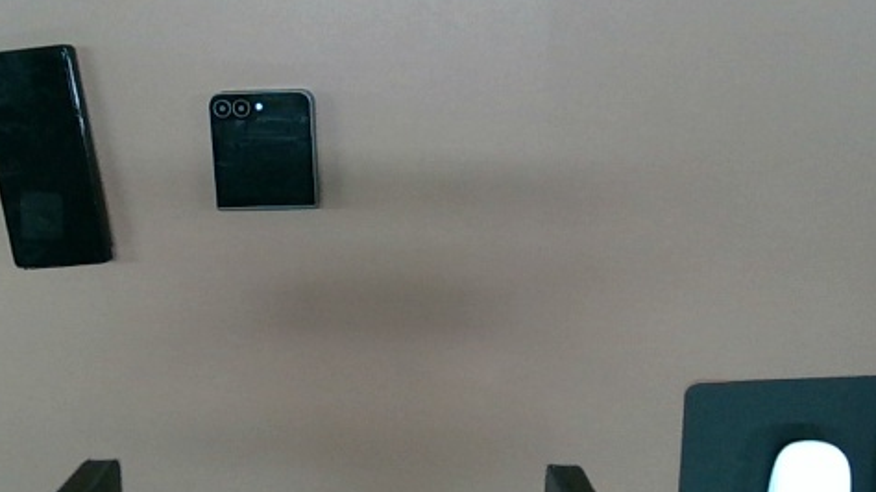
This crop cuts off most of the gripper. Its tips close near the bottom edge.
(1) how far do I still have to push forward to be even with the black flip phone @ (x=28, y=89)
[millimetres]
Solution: About 343 mm along the axis.
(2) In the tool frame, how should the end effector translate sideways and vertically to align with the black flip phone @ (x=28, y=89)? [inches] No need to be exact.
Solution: Shift 9 in left and 5 in up.
